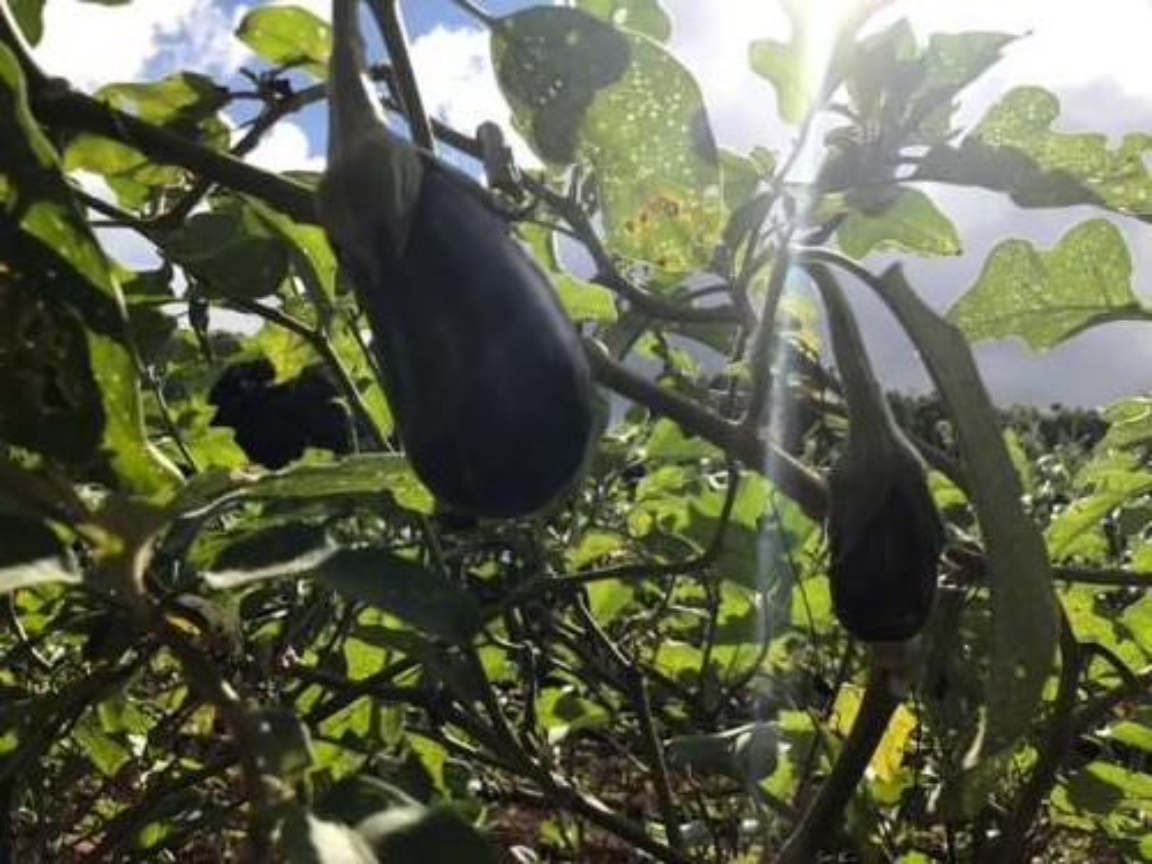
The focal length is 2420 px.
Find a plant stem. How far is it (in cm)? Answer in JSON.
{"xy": [173, 150], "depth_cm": 90.9}
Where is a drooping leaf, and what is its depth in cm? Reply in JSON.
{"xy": [902, 229], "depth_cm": 120.8}
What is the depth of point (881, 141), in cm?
107.9
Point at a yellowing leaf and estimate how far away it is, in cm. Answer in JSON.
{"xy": [888, 740], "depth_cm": 145.1}
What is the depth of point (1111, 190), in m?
1.117
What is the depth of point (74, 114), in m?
0.934
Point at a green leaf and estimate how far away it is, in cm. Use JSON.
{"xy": [998, 521], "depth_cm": 87.5}
